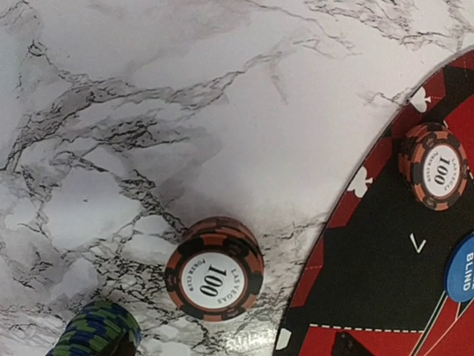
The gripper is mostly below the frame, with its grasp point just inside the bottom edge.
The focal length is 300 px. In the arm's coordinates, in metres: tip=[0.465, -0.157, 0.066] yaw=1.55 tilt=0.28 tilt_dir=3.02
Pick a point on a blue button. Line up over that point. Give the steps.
Blue button: at (471, 264)
Going straight down, the gripper lands at: (231, 311)
Offset right in the picture ≈ 0.159 m
Offset up in the picture ≈ -0.004 m
Picture right, in the arm's axes = (cos(yaw), sin(yaw)) = (cos(1.55), sin(1.55)) = (0.021, 1.000)
Picture up, in the arm's axes = (-sin(yaw), cos(yaw)) = (-1.000, 0.021)
Move = offset right * picture right + offset up * picture up = 0.159 * (0.021, 1.000) + (-0.004) * (-1.000, 0.021) = (0.007, 0.159) m
New position = tip + move = (0.465, -0.157) + (0.007, 0.159) = (0.472, 0.002) m
Length of the move = sqrt(0.007^2 + 0.159^2) = 0.159 m
Lined up before moving (within 0.02 m)? 0.159 >= 0.02, so no
